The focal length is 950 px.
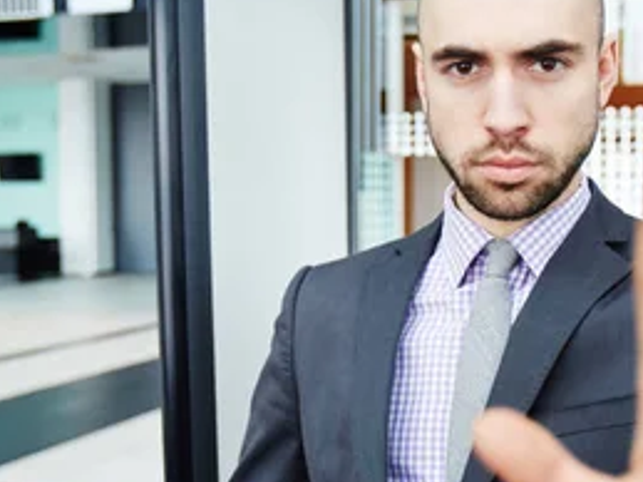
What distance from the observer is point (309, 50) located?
2078 mm

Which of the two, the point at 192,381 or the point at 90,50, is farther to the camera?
the point at 90,50

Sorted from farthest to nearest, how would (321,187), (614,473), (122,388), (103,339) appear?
1. (103,339)
2. (122,388)
3. (321,187)
4. (614,473)

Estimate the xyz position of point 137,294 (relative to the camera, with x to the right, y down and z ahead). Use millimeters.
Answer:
(-3353, 995, 17615)

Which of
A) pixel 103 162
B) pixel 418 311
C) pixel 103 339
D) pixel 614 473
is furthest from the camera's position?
pixel 103 162

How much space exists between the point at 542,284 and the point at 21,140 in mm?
23810

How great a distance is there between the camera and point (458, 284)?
121cm

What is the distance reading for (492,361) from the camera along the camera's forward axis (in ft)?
3.65

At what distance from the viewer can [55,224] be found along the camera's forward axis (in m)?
23.4

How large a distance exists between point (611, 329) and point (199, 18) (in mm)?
916

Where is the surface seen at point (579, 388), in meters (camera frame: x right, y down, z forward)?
(0.29, 0.17, 1.07)

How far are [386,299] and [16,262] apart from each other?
22.0 metres

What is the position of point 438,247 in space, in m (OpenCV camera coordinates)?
(0.16, 0.01, 1.28)

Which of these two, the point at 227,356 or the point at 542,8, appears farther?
the point at 227,356

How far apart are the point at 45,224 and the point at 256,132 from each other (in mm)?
22581

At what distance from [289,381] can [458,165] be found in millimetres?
386

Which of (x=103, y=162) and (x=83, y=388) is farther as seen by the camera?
(x=103, y=162)

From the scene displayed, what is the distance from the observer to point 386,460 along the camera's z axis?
1.12 metres

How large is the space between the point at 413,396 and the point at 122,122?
22910 millimetres

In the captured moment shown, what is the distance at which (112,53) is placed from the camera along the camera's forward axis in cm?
1864

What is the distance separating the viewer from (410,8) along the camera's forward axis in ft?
35.3

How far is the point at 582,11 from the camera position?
1.09m

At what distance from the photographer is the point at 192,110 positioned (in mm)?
1627
